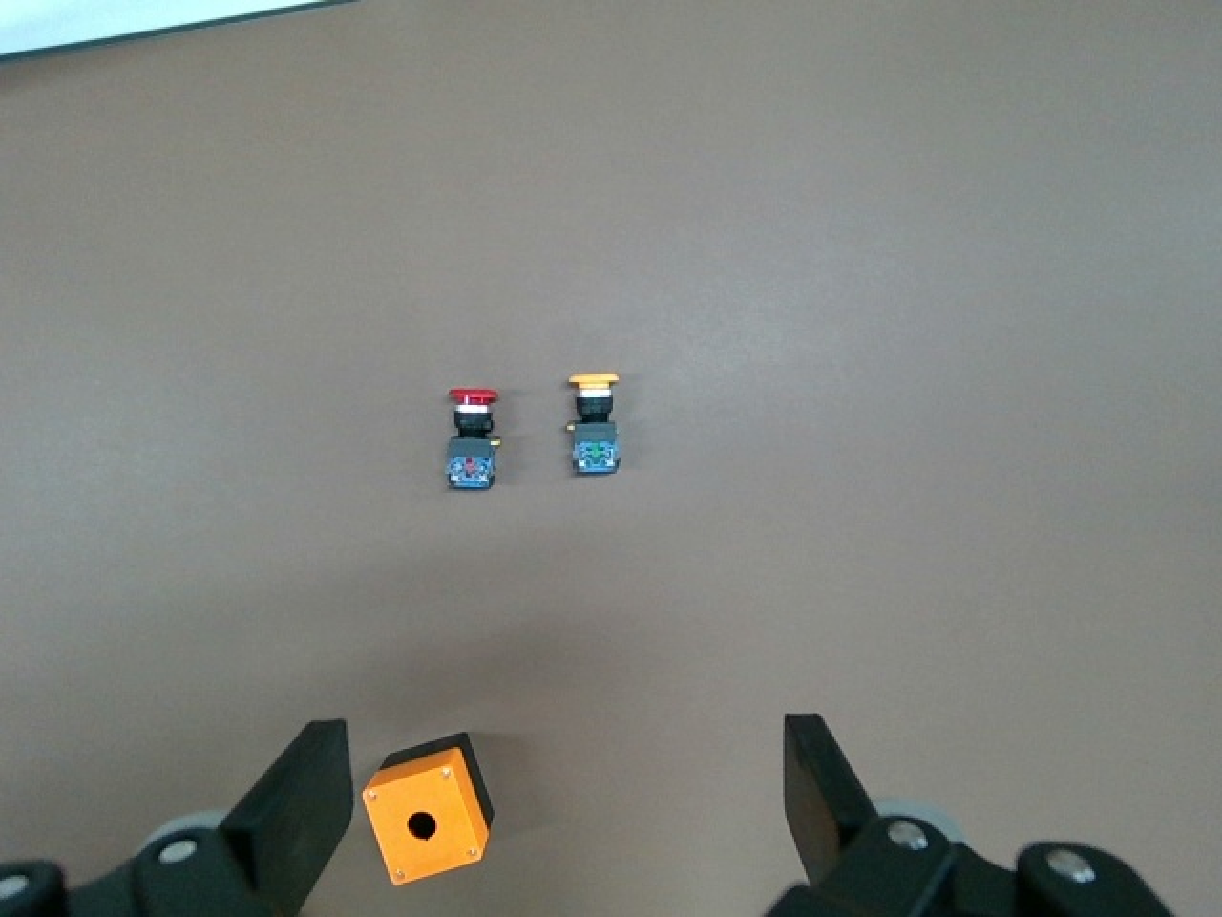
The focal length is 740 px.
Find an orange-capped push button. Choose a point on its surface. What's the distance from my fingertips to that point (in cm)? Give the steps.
Where the fingertips would meet: pixel (567, 730), depth ~ 16.4 cm
Orange-capped push button: pixel (426, 797), depth ~ 54.9 cm
Forward = object depth - fingertip depth = 54.9 - 16.4 = 38.5 cm
Right of the fingertips ~ -13.0 cm
Down from the fingertips ~ 19.2 cm
Straight-line distance = sqrt(forward**2 + right**2 + down**2) = sqrt(38.5**2 + (-13.0)**2 + 19.2**2) = 44.9 cm
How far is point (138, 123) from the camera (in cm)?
58.8
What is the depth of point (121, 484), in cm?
60.1
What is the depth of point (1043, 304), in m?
0.591
